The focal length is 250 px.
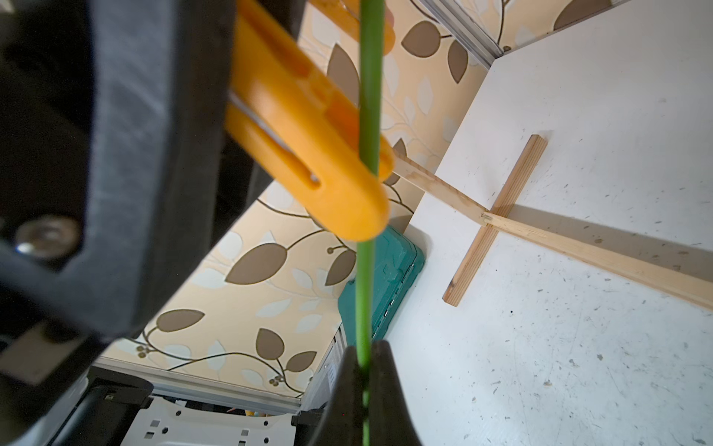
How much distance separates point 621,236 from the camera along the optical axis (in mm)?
248

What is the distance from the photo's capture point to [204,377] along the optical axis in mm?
653

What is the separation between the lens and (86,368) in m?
0.061

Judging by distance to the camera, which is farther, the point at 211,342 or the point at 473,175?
the point at 211,342

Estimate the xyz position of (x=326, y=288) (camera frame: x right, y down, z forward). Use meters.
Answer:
(-0.096, 0.176, 0.667)

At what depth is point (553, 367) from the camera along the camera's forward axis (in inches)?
10.07

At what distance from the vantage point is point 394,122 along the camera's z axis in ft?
1.997

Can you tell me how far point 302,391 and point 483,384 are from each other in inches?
24.48

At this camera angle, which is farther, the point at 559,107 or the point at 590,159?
the point at 559,107

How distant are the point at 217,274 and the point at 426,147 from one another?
1.926 feet

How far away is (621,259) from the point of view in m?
0.211

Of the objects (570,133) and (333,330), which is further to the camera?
(333,330)

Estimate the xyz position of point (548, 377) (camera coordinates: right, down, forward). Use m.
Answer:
(0.191, 0.152, 0.255)

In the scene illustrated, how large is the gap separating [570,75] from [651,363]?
36.5cm

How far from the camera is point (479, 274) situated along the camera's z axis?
37.6cm

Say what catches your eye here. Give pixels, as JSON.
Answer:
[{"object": "yellow clip", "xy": [309, 162]}]

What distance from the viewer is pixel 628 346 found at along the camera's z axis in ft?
0.709

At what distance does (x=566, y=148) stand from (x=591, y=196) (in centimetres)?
8.4
